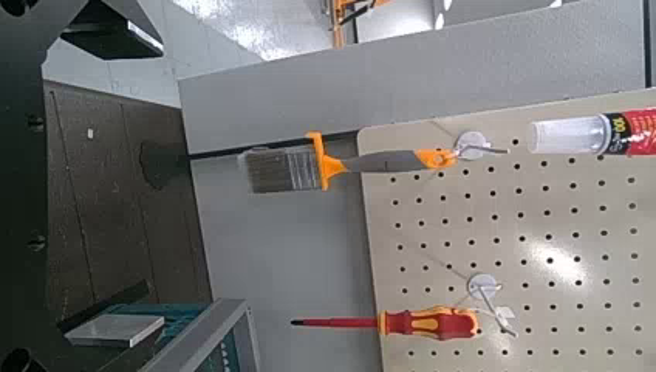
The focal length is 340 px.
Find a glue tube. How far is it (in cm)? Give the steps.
Position in the image: (618, 134)
Opposite edges: (591, 117), (594, 153)
Span in pixels = √((594 − 591)² + (153 − 117)²) = 36 px
True span ≈ 3.0 cm
Distance = focal length × true span ÷ span in pixels = 340 × 3.0 ÷ 36 = 28.3 cm
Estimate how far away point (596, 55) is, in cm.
38.8
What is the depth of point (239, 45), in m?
2.21
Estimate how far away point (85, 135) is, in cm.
34.7
